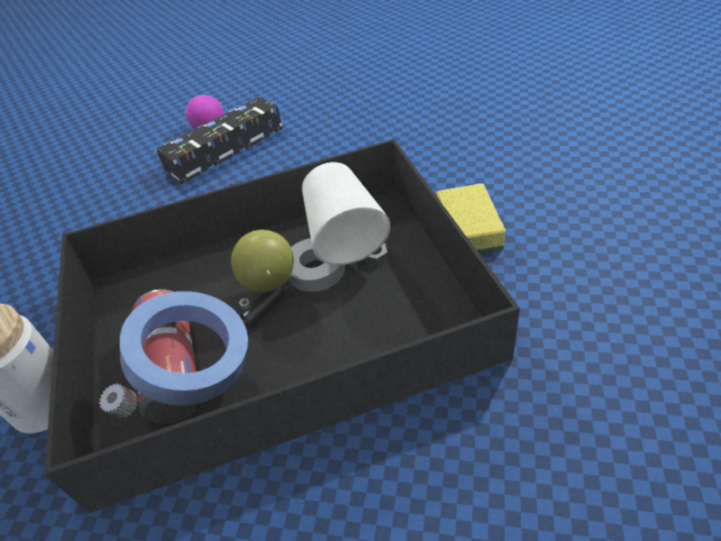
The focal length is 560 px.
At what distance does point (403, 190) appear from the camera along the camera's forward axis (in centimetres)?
71.1

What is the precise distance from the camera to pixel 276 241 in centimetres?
57.9

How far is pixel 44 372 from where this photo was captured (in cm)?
51.0

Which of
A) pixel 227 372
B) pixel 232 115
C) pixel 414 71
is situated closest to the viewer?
pixel 227 372

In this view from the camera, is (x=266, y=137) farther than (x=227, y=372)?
Yes

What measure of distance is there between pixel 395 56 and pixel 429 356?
27.56 inches

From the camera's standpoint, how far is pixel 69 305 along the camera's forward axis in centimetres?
57.6

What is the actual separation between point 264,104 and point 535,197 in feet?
1.412

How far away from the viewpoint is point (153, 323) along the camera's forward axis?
0.522m

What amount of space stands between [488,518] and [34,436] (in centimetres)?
42.4

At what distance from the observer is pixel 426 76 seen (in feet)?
3.122

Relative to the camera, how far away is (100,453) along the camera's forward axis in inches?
17.06

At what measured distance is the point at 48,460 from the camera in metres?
0.434

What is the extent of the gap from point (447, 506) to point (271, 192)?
40.6 centimetres

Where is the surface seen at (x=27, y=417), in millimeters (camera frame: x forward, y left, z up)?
(517, 305, -134)

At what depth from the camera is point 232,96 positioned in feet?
3.209

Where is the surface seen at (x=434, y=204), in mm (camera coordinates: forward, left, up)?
(607, -80, 71)

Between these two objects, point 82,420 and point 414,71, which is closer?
point 82,420

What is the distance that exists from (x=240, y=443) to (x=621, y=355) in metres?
0.357

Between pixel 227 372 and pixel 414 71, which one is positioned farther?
pixel 414 71

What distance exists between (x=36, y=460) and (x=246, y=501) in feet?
0.691

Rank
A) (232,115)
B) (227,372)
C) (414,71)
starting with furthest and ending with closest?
(414,71), (232,115), (227,372)

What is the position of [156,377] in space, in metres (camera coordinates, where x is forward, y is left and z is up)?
(0.471, 0.171, -0.089)
